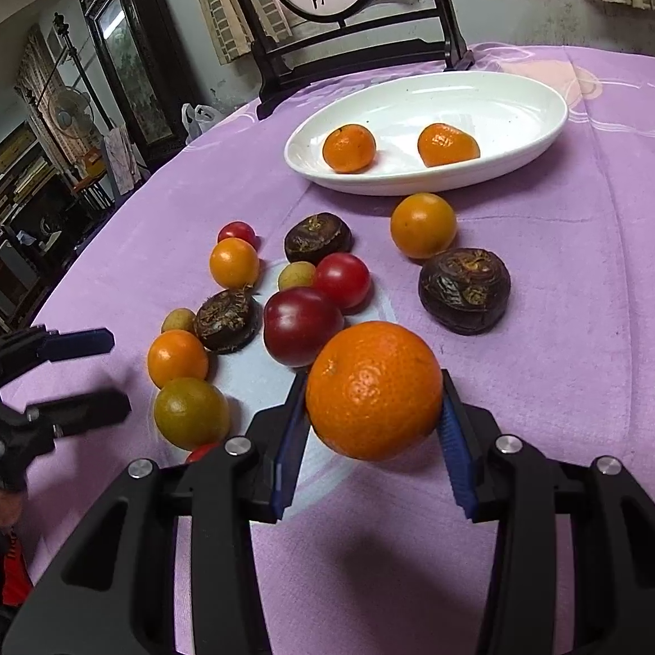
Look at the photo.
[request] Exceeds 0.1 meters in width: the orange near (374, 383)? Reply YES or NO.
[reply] NO
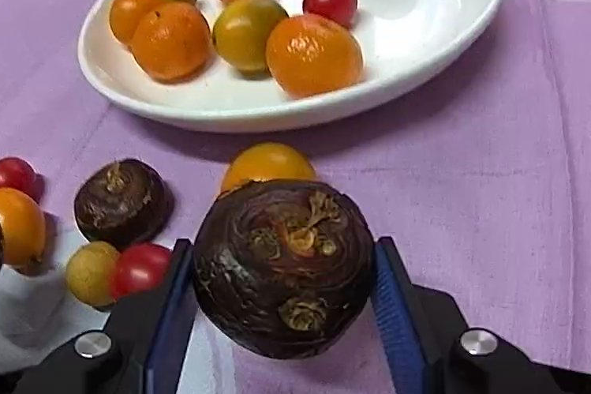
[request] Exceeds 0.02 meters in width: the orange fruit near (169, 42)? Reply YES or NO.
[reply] YES
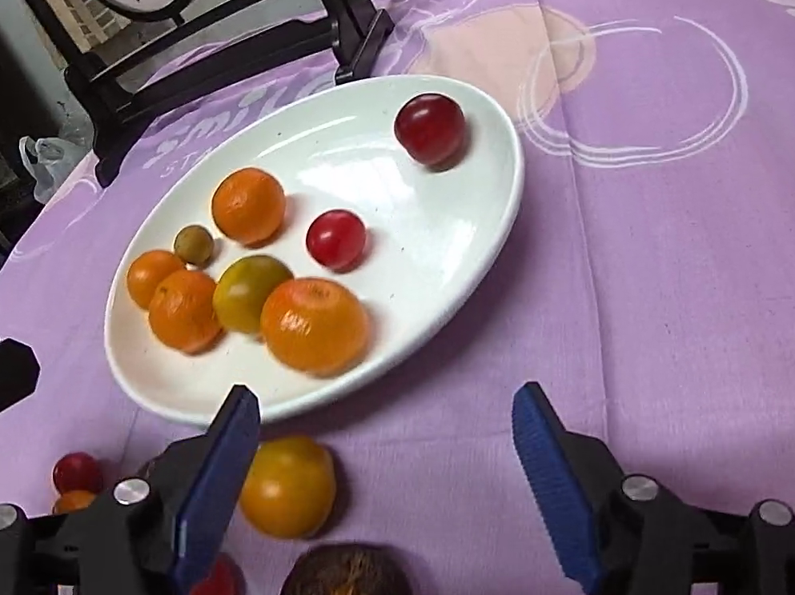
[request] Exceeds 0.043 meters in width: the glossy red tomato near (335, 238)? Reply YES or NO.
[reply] NO
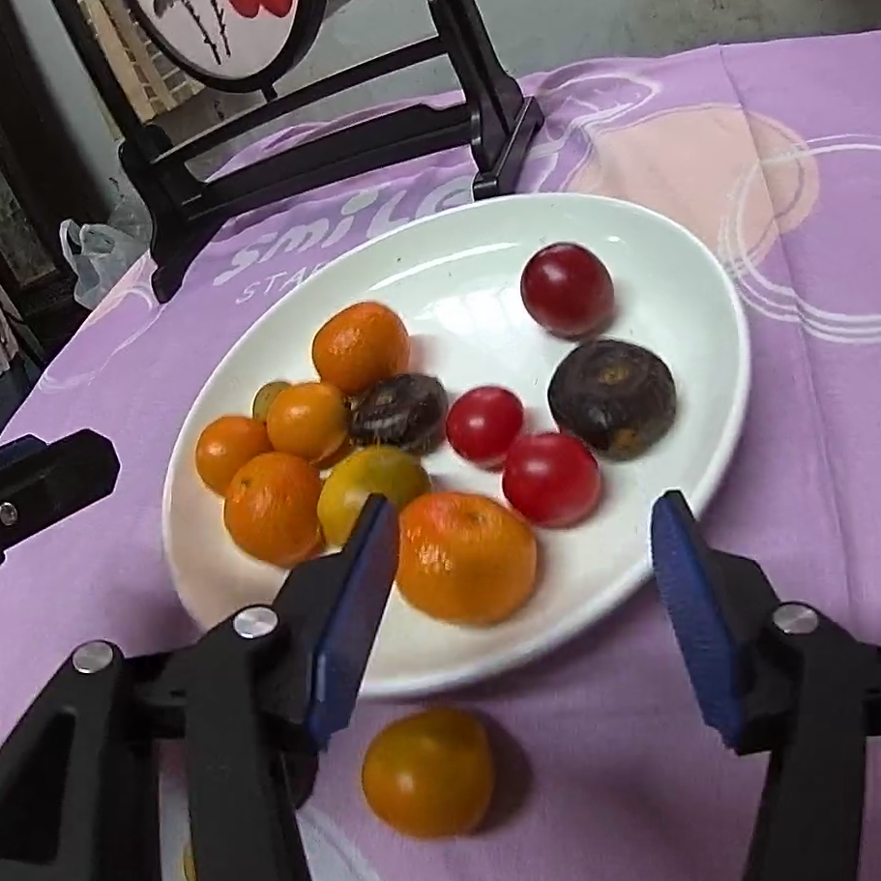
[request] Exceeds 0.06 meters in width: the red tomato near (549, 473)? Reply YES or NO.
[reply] NO
